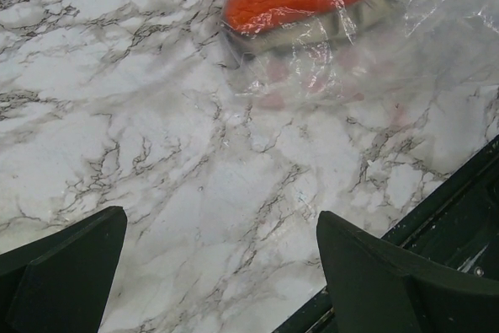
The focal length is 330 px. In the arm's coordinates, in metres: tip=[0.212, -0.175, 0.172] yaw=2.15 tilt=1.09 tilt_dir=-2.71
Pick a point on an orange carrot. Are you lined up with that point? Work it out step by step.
Orange carrot: at (257, 11)
Where the gripper would land if lowered straight down: (179, 231)
Gap right in the image ≈ 0.062 m
Gap up in the image ≈ 0.203 m
Image right, in the arm's axes = (cos(yaw), sin(yaw)) = (cos(2.15), sin(2.15)) = (-0.547, 0.837)
Image up, in the arm's axes = (-sin(yaw), cos(yaw)) = (-0.837, -0.547)
Move = gap right × image right + gap up × image up = 0.062 × (-0.547, 0.837) + 0.203 × (-0.837, -0.547) = (-0.204, -0.059) m
New position = tip + move = (0.212, -0.175) + (-0.204, -0.059) = (0.008, -0.234) m
Length of the move = √((-0.204)² + (-0.059)²) = 0.212 m
Lined up (within 0.02 m)? 0.212 ≥ 0.02, so no
